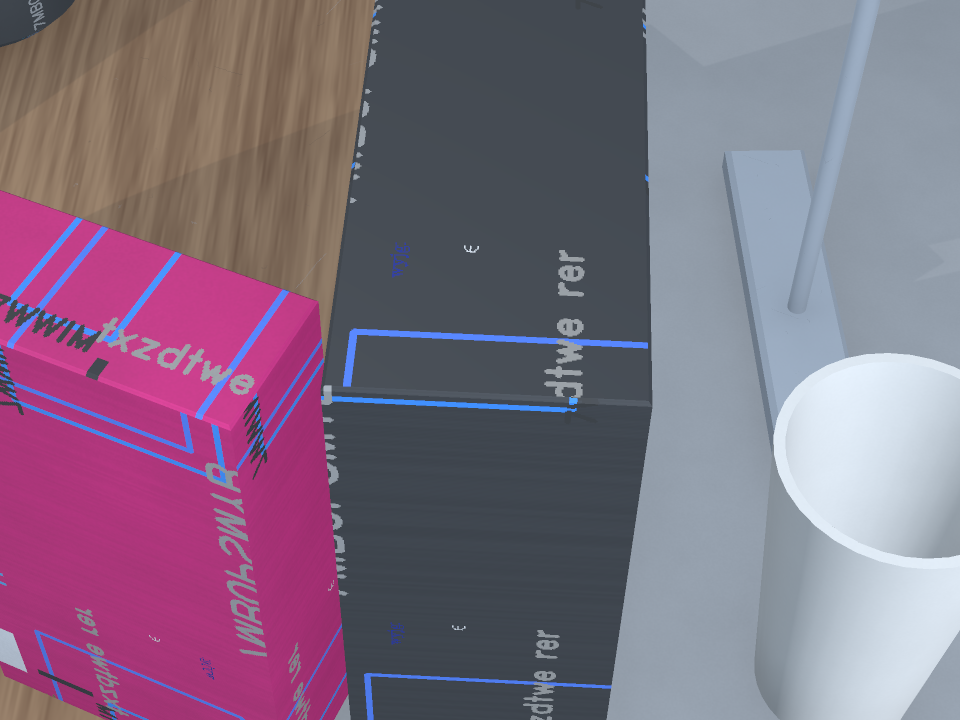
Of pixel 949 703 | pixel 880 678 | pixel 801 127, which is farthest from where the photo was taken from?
pixel 801 127

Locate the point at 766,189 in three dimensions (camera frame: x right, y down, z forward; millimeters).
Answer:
(105, -62, 632)

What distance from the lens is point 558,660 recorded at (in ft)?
1.32

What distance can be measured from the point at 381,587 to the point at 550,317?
80 millimetres

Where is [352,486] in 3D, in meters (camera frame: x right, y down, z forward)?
(-0.026, 0.026, 0.352)

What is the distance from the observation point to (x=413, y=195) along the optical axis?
0.36 meters

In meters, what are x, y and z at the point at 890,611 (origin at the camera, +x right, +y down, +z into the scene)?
(0.103, 0.063, 0.431)

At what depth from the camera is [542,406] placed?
32.8cm

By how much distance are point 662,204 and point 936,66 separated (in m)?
0.14

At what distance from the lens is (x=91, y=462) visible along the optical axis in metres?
0.39

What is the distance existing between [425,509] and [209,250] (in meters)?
0.29

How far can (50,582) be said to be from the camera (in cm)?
44.7

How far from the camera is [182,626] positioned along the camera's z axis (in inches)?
17.04

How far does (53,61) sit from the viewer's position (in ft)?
2.25

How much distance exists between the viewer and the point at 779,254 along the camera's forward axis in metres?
0.61

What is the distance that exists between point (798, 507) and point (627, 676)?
115mm

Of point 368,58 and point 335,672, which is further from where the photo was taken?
point 335,672

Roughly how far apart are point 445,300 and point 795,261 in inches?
11.52

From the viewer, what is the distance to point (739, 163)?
0.64 metres

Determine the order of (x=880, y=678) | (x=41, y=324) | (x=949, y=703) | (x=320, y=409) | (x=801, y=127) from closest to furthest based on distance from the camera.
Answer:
(x=41, y=324) < (x=320, y=409) < (x=880, y=678) < (x=949, y=703) < (x=801, y=127)

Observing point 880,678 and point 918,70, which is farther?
point 918,70

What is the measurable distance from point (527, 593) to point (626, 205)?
0.09 meters

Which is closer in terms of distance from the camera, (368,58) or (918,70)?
(368,58)
